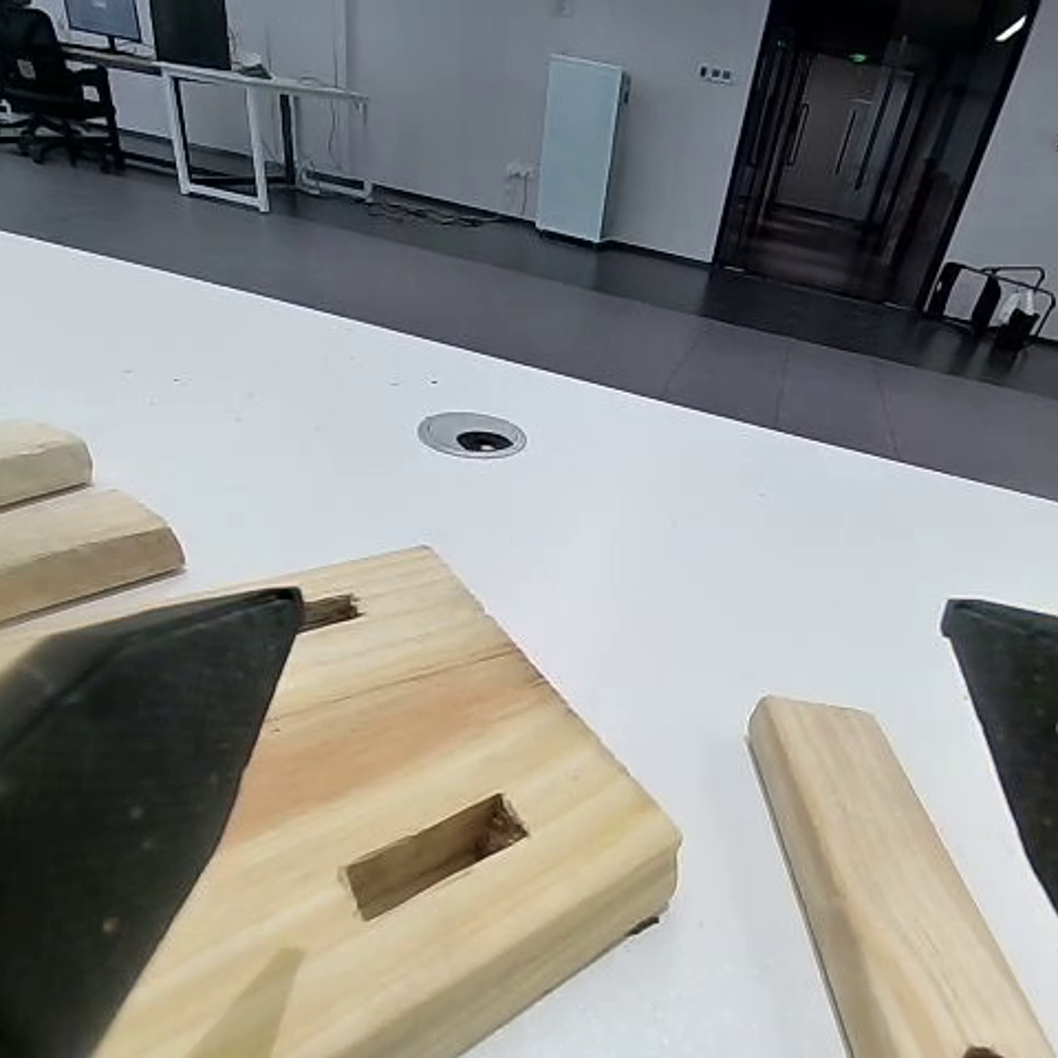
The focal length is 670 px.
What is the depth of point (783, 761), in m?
0.16
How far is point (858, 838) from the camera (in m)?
0.14
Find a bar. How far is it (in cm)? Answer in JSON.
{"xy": [876, 884], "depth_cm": 13.6}
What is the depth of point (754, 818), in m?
0.16
